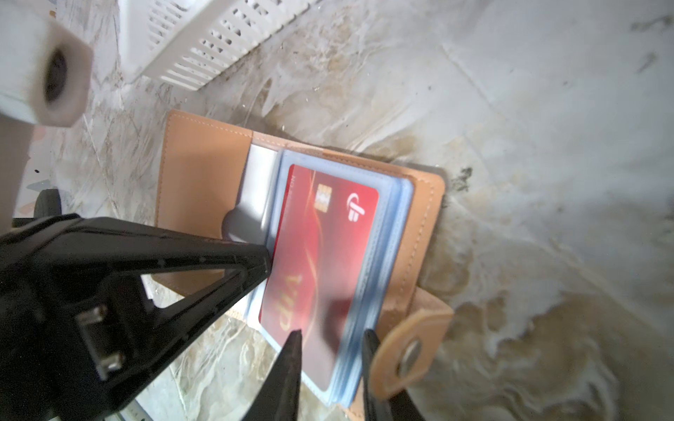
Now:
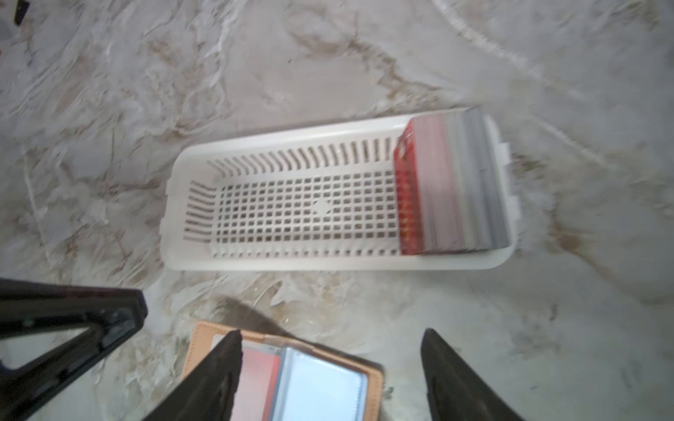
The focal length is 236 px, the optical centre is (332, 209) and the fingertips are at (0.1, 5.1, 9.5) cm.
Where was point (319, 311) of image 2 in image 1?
[324, 93]
